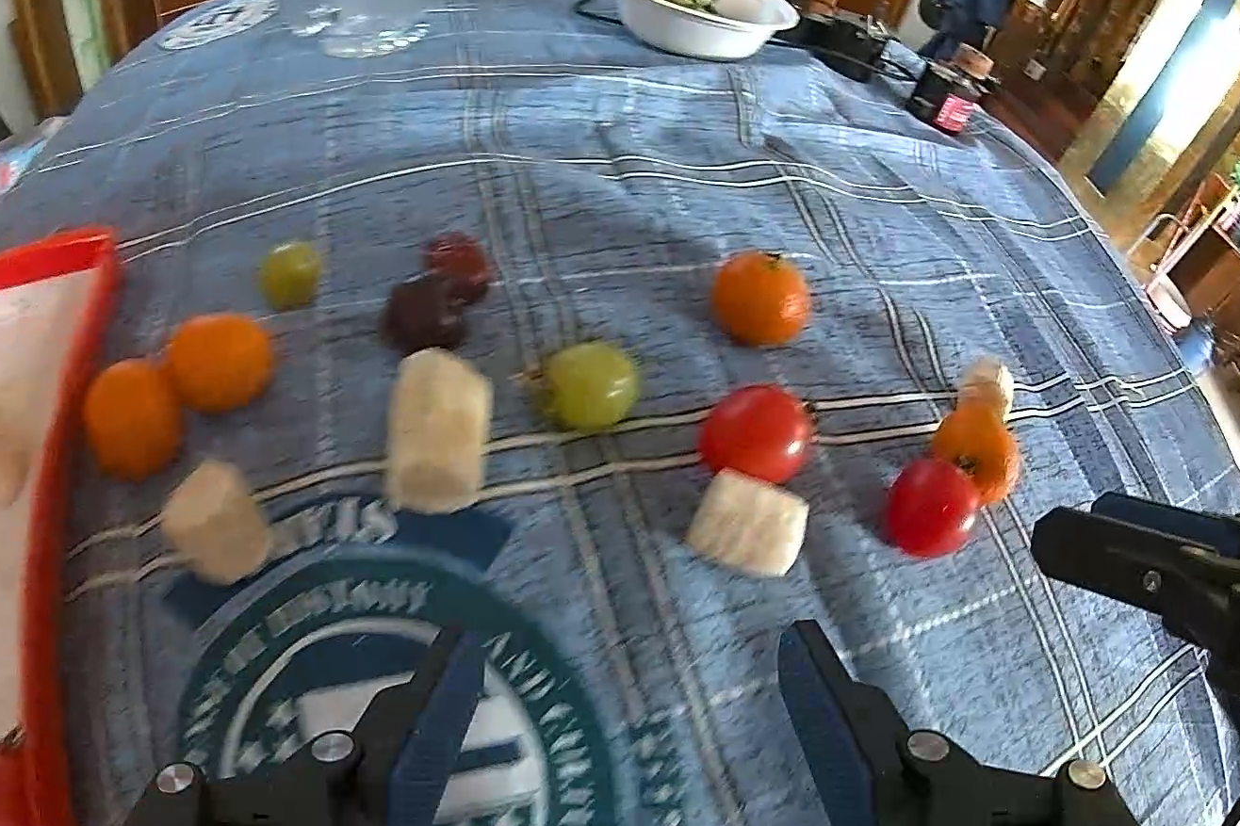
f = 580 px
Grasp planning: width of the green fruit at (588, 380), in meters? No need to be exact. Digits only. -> 0.03
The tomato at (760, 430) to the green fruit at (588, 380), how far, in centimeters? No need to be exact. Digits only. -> 5
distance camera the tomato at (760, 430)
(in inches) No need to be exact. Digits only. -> 6
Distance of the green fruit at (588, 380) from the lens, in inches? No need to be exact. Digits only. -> 6
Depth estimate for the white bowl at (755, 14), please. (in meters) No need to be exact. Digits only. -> 0.34
